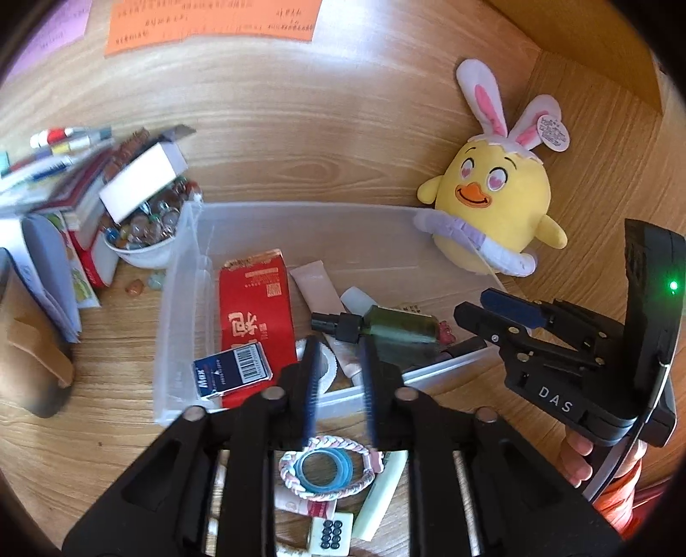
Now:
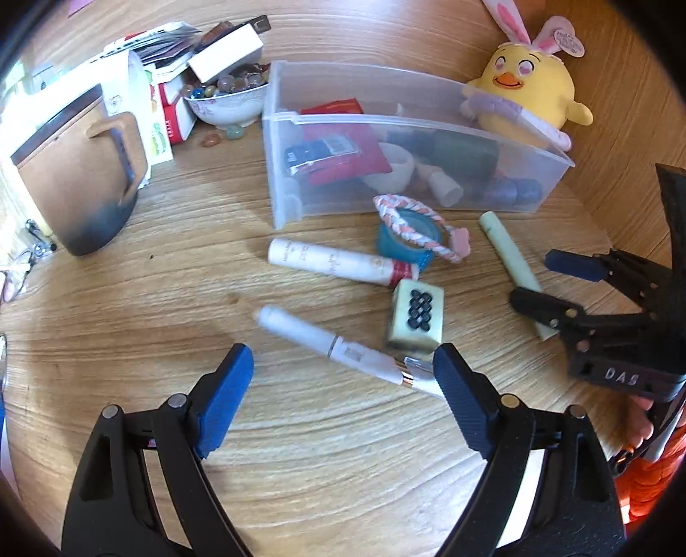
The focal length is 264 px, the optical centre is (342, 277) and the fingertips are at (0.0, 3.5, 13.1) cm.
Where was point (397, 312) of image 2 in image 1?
[311, 537]
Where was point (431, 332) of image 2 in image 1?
[340, 549]
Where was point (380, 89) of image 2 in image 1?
[310, 232]
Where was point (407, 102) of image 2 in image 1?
[343, 243]
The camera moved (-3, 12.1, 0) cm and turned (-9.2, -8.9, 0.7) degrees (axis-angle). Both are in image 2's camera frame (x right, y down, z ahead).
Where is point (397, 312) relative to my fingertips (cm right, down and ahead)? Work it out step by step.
Match in image 1: (311, 537)
Lens distortion: too large to triangulate
Depth ≈ 12.4 cm
Right of the camera = (x - centre x) × depth / focal length = (397 - 342) × 12.4 / 264 = 2.6 cm
Down from the camera = (y - centre y) × depth / focal length = (312 - 277) × 12.4 / 264 = 1.6 cm
Offset = (right, down, depth) - fingertips = (2.6, 1.6, 12.4) - (0.0, 3.5, 13.1) = (2.6, -1.9, -0.7) cm
Between the fingers? no
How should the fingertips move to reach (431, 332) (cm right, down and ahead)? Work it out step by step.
Match in image 1: (340, 549)
Lens distortion: too large to triangulate
Depth ≈ 11.9 cm
Right of the camera ≈ 4.3 cm
Down from the camera ≈ 2.6 cm
Offset = (right, down, depth) - fingertips = (4.3, 2.6, 11.9) - (0.0, 3.5, 13.1) = (4.3, -0.9, -1.2) cm
Between the fingers? maybe
